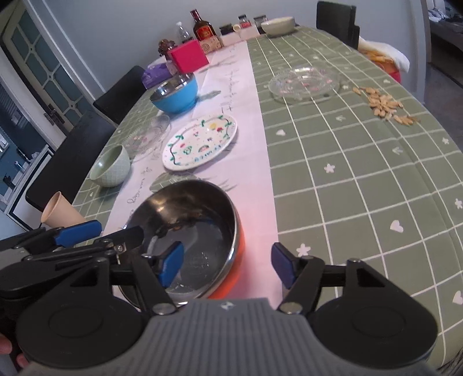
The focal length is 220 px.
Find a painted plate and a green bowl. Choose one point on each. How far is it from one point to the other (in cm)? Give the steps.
Painted plate: pixel (200, 141), depth ≈ 37.4 cm
Green bowl: pixel (111, 169), depth ≈ 36.4 cm
Offset across the image ≈ 17.4 cm
Depth offset = 37.4 − 36.4 = 1.0 cm
Straight-line distance = √(offset across the image² + depth offset²) = √(17.4² + 1.0²) = 17.4 cm
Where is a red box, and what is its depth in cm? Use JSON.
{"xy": [188, 56], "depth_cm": 70.1}
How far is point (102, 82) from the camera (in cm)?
110.1
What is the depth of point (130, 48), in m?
0.939
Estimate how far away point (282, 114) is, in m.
0.343
